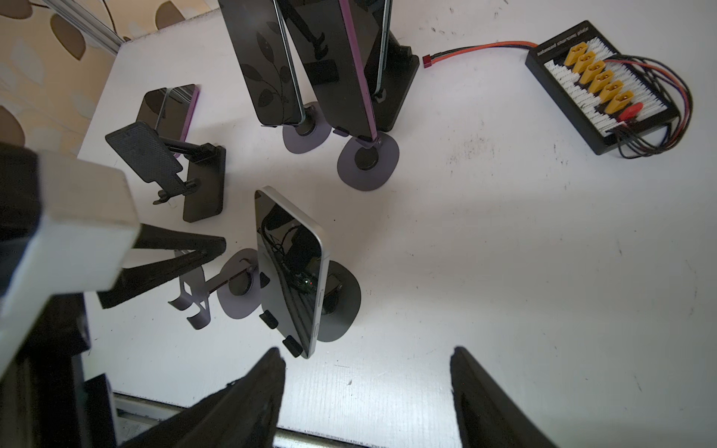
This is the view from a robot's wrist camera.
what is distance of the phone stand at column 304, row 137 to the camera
approximately 15.2 in
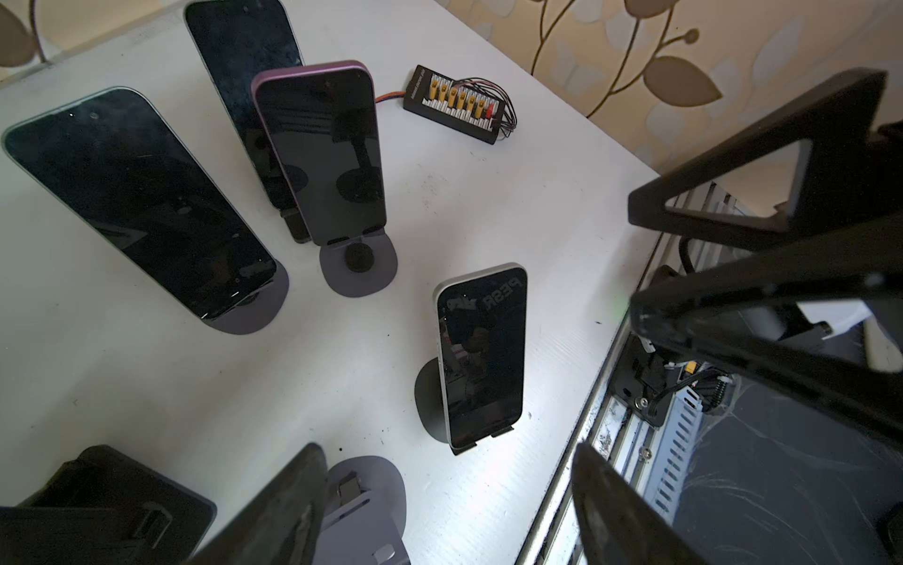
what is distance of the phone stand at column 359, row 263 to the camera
approximately 13.9 in
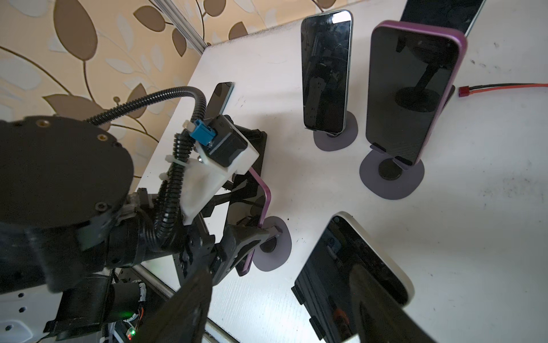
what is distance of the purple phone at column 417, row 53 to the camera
approximately 5.8 in
